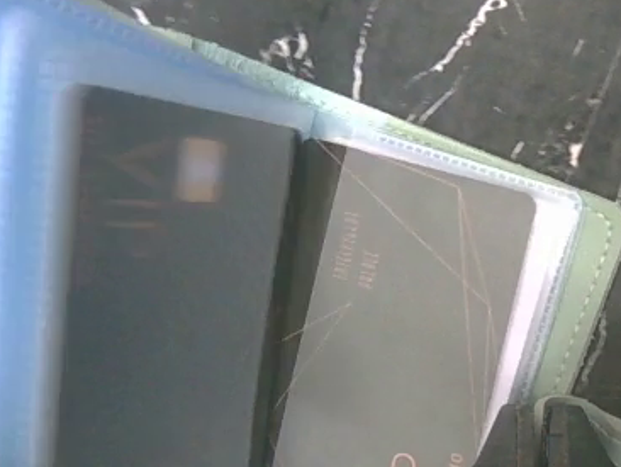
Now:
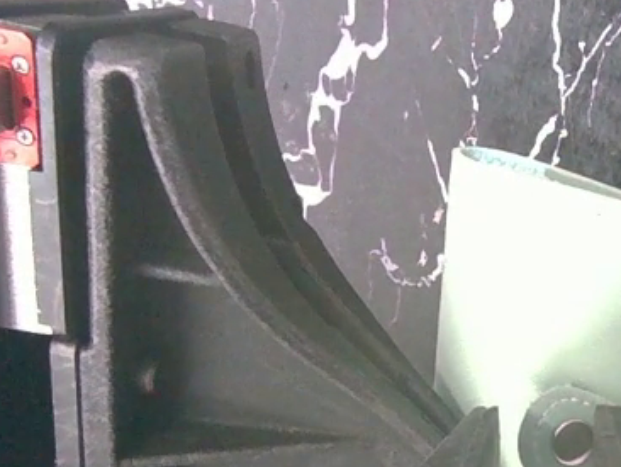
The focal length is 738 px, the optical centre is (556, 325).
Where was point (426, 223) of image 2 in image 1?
hidden
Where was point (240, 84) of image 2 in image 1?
hidden
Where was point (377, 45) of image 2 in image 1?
hidden
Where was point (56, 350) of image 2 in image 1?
out of view
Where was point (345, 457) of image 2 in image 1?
out of view
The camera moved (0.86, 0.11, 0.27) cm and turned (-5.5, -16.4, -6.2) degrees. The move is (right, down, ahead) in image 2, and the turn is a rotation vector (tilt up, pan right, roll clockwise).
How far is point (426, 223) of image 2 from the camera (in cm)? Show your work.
Same point in image 1: hidden, so can't triangulate
Depth ≈ 20.1 cm
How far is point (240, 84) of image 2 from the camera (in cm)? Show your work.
Same point in image 1: hidden, so can't triangulate
Depth ≈ 14.7 cm
